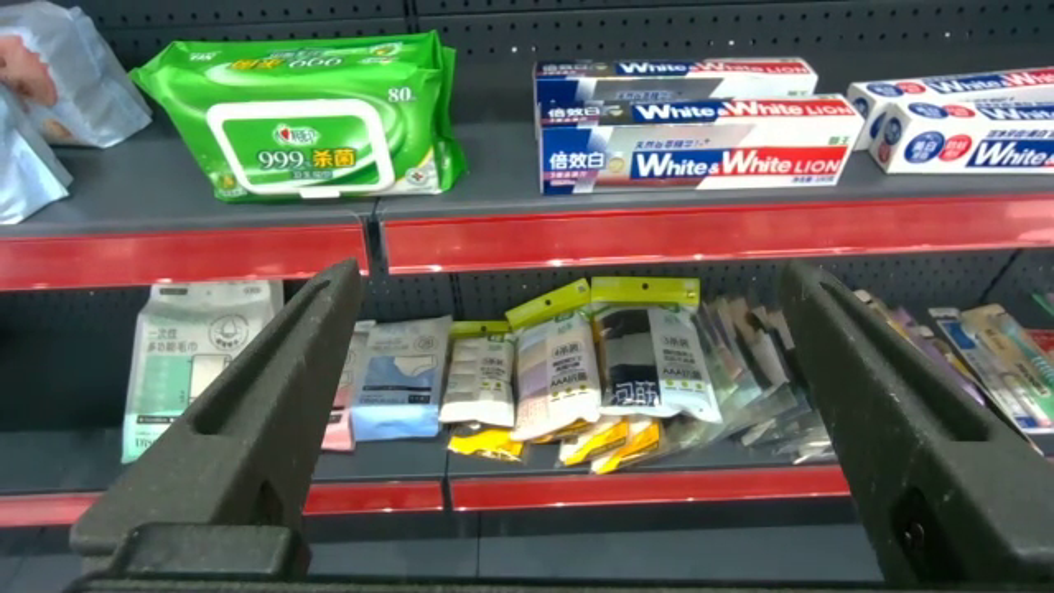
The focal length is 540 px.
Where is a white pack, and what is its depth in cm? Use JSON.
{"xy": [83, 104], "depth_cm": 47.8}
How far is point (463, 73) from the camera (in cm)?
60.3
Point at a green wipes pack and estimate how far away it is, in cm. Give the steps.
Location: (313, 117)
Opposite edges: (294, 40), (300, 197)
Span in pixels = √((300 − 294)² + (197 − 40)²) = 157 px
Real span ≈ 11.1 cm
Distance = focal length × real span ÷ span in pixels = 540 × 11.1 ÷ 157 = 38.2 cm
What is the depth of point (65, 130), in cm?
48.9
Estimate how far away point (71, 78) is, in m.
0.465
